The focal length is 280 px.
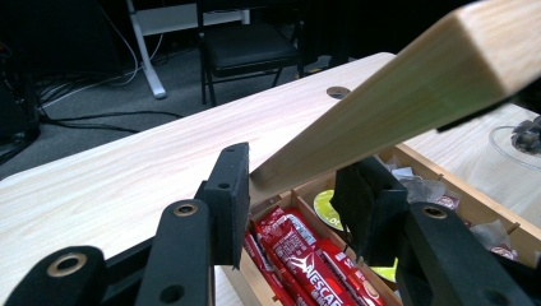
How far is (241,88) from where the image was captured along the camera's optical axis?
1.751 metres

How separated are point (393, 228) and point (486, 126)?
1.689 feet

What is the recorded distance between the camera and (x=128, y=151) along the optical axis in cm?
40.7

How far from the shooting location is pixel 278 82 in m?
1.807

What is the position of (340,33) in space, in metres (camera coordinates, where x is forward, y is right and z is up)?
(1.613, 0.406, 0.699)

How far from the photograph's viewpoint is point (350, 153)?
0.208ft

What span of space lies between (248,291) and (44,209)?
28.2 cm

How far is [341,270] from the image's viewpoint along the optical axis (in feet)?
0.665

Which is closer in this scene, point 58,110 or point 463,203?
point 463,203

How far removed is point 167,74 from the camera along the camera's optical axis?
1.901 metres

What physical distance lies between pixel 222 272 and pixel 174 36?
7.369 ft

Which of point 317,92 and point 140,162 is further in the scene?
point 317,92

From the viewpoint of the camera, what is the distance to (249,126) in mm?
455

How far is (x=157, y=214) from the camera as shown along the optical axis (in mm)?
326

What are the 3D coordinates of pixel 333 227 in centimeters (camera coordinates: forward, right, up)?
(22.8, 5.2, -6.1)

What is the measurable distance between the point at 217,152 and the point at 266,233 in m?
0.205

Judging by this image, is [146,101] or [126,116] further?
[146,101]
